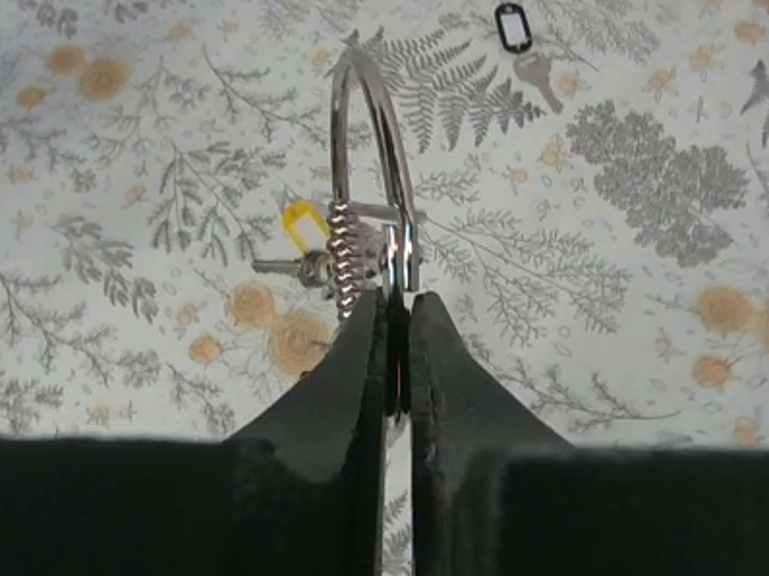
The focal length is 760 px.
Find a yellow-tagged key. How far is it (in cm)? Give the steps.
Location: (298, 211)
Edges: (290, 203), (319, 247)
Apparent size = √((319 − 290)² + (247 − 203)²) = 53 px
Physical size ≈ 3.6 cm
Distance from the camera = focal length × physical size ÷ apparent size = 760 × 3.6 ÷ 53 = 51.6 cm
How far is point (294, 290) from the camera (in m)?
0.47
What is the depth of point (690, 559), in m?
0.03
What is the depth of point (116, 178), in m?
0.52
